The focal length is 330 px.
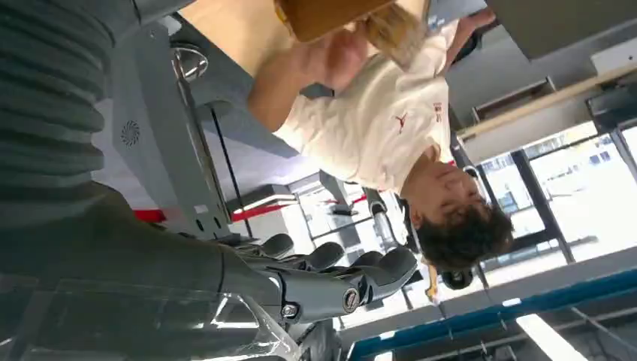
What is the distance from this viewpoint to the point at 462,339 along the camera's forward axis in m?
3.62

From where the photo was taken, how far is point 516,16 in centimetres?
39.1

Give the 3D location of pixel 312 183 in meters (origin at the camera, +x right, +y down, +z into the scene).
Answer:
(-0.112, 0.020, 5.753)

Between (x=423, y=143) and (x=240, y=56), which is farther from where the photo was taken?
(x=423, y=143)

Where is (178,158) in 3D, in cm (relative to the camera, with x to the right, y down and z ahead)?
(-52.1, -9.1, 120.0)

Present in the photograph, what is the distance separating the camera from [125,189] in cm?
310.4

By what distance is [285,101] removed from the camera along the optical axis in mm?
690

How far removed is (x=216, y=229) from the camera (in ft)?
3.92

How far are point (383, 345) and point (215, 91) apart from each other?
3.40 meters

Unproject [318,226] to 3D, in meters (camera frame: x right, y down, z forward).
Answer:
(-0.006, 0.780, 5.783)

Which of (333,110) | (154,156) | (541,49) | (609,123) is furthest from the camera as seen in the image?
(609,123)

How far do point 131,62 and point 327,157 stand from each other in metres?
0.88

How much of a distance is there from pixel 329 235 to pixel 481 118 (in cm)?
366.1

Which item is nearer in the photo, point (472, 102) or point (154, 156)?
point (154, 156)

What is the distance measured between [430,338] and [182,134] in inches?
140.90

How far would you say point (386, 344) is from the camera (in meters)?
3.85

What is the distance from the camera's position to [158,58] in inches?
51.01

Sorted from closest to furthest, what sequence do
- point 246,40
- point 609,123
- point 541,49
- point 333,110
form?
point 541,49 < point 246,40 < point 333,110 < point 609,123

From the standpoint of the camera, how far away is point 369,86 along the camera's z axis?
85.3 cm

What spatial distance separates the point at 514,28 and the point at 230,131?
2633mm

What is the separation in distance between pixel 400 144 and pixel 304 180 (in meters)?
4.91

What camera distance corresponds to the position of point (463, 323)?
365.0 cm

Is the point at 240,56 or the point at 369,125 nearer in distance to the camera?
the point at 240,56
